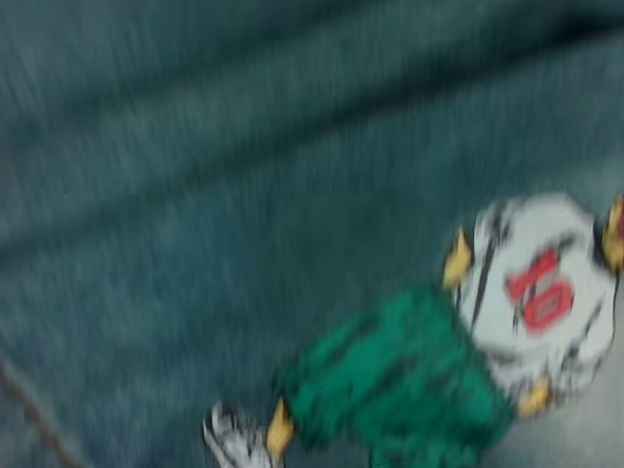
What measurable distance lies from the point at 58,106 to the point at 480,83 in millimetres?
115

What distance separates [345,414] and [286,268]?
42mm

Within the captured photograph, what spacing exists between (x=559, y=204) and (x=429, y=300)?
0.181 ft

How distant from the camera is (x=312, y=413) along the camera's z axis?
192 millimetres

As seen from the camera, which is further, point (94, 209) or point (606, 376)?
point (606, 376)

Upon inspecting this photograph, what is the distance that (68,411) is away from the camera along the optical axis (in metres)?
0.168

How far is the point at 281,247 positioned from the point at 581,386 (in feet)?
0.347

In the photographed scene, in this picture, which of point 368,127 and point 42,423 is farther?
point 368,127

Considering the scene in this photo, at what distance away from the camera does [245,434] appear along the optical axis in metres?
0.186

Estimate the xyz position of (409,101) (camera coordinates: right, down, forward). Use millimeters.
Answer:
(27, -36, 203)

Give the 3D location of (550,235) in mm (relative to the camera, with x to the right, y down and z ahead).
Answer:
(73, 1, 229)

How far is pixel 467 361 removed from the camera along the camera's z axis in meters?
0.211

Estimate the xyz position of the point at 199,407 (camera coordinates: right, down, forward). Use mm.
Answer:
(-28, 43, 182)

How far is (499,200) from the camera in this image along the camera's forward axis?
22.3cm

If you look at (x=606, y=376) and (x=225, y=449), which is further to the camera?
(x=606, y=376)

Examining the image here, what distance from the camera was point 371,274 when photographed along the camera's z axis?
203mm

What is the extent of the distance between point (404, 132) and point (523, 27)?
5.0cm

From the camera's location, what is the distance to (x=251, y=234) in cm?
18.6

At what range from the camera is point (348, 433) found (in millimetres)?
195

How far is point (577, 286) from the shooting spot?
0.758ft
